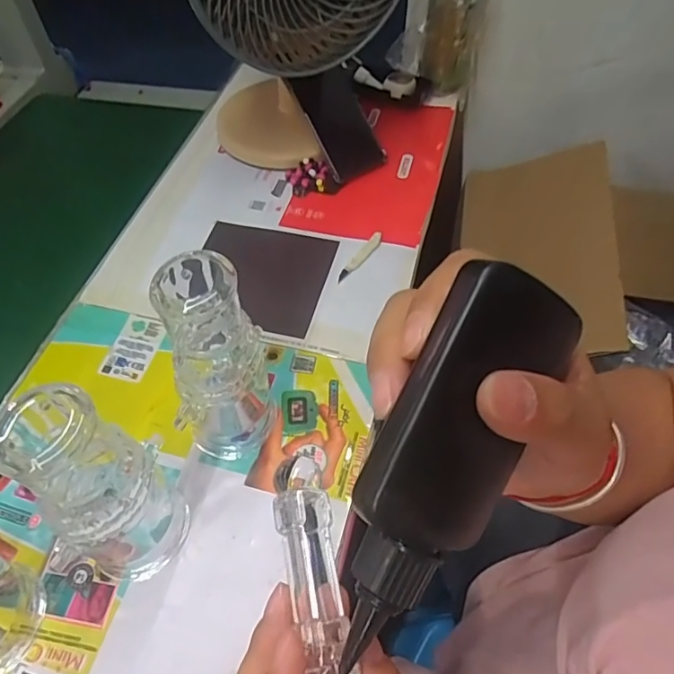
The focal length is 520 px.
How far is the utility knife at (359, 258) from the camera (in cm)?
55.2
